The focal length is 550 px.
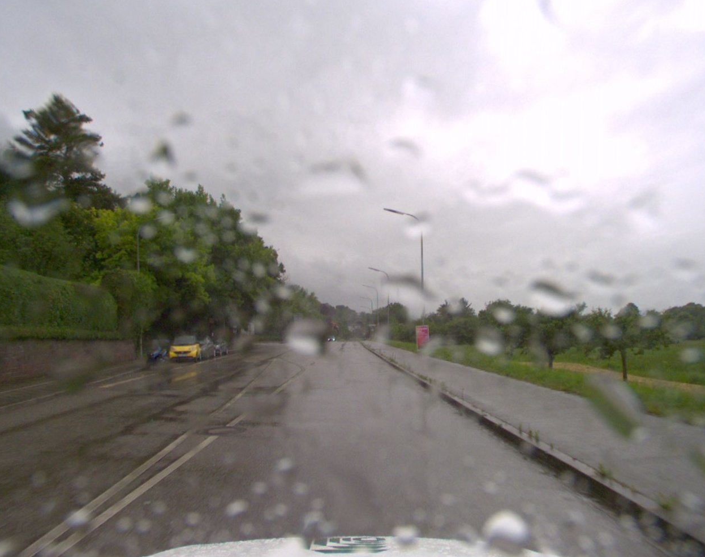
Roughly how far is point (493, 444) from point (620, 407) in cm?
306

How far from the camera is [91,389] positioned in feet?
49.0

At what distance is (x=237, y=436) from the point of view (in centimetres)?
772

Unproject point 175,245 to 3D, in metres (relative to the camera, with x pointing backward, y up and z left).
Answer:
(-36.28, 2.09, 11.86)

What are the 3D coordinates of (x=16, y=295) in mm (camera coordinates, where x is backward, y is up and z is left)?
(-17132, -557, 10759)

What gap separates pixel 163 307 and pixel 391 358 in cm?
2628

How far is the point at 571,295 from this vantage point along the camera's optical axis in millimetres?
45007

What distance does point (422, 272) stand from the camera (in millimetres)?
34536

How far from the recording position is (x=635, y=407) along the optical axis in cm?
881

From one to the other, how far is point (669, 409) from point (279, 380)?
1106 centimetres

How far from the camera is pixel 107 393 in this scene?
1399 centimetres

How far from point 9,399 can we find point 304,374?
956 centimetres

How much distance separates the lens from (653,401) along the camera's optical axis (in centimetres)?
883

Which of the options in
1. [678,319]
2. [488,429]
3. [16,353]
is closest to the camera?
[488,429]

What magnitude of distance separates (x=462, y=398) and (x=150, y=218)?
30224mm

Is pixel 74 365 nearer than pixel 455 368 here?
No

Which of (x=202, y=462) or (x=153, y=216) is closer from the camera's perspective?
(x=202, y=462)

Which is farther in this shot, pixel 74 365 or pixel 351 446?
pixel 74 365

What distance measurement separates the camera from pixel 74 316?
21.9 m

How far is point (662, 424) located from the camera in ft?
24.4

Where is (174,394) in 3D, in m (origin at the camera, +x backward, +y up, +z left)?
(-13.41, -2.88, 4.50)

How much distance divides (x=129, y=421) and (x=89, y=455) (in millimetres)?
2721

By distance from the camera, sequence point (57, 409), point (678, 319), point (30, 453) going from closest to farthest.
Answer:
point (30, 453) → point (57, 409) → point (678, 319)
